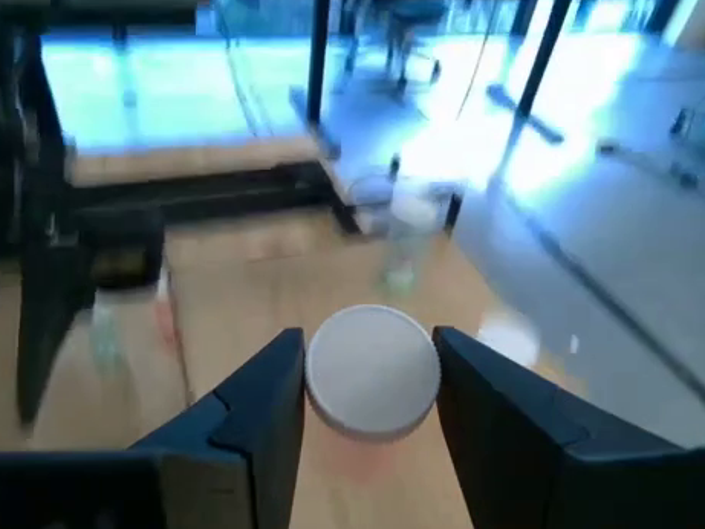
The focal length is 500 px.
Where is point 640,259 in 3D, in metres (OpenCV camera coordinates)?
(1.190, -0.022, 2.097)

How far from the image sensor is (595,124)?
3.098 meters

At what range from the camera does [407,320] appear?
10.5cm

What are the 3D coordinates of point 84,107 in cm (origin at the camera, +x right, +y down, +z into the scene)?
(-139.0, -81.3, 248.2)

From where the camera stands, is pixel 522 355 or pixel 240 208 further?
pixel 240 208

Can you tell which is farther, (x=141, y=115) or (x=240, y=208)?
(x=141, y=115)

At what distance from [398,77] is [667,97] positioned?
6.540 ft

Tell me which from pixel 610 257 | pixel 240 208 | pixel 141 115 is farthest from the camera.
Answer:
pixel 141 115

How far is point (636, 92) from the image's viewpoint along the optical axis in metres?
3.604

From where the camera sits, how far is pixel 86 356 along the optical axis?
41.4cm

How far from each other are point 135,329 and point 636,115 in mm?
3647

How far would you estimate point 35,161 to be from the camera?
0.790 ft

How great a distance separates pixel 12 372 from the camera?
15.47 inches

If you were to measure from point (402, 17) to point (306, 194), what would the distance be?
288.5cm

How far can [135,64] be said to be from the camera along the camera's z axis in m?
2.975

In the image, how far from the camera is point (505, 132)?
2.873 m

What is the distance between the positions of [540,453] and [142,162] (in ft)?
2.227

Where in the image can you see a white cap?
(372,367)
